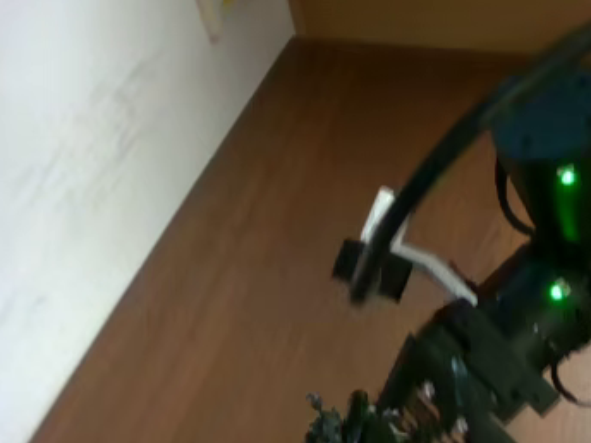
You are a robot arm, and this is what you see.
Distance of pixel <267, 256> from the lens (mm)? Answer in JSON.
Answer:
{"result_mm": 699}
Depth-wise, pixel <545, 213> or pixel <73, 272>: which comes first? Answer in JSON.
Answer:
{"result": "pixel <545, 213>"}
Would pixel <35, 122> be more than 1000 millimeters from the camera in this shot? Answer in JSON.
Answer:
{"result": false}
Pixel <95, 315> vs pixel <35, 23>: is the first one farther from the camera? Answer in JSON.
Answer:
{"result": true}
Distance of pixel <205, 320> from the lens (mm)? Answer in JSON.
Answer:
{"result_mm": 656}
Find the real distance, not the image one, between pixel <35, 23> and pixel <35, 122>. Report lengths in mm. Answer in JSON.
Answer:
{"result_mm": 89}
